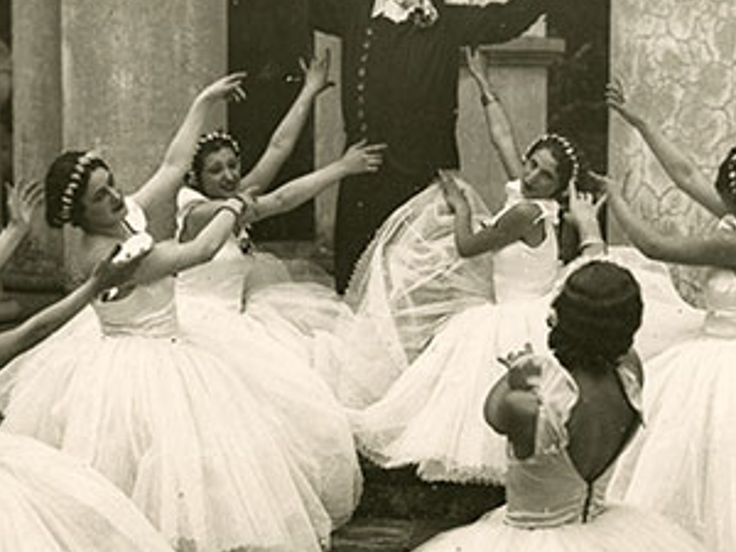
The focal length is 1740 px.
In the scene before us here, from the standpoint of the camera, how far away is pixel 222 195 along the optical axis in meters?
7.43

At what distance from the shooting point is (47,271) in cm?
1210

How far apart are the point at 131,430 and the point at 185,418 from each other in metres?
0.18

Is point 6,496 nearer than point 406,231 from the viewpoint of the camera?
Yes

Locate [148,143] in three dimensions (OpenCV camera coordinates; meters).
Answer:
(-0.98, -0.59, 7.88)

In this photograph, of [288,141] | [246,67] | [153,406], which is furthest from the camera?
[246,67]

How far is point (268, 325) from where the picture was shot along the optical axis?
288 inches

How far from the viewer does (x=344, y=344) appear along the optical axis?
759 centimetres

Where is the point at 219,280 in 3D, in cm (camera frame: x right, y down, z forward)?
(-63, 2, 752)

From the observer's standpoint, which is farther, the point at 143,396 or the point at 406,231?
the point at 406,231

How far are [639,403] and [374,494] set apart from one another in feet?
7.54

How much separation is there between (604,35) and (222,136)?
29.4 ft

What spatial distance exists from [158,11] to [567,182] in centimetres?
204

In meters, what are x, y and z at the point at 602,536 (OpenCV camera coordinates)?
(0.60, 0.67, 4.46)

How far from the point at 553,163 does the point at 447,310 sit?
0.99 metres

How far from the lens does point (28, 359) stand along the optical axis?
6724 millimetres

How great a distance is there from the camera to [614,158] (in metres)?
7.45

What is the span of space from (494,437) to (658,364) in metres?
0.72

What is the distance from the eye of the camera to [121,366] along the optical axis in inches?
240

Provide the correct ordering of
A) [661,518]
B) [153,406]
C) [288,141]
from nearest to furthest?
[661,518] → [153,406] → [288,141]

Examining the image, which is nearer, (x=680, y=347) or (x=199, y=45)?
(x=680, y=347)

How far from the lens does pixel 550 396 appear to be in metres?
4.38

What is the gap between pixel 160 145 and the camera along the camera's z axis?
7.90 meters
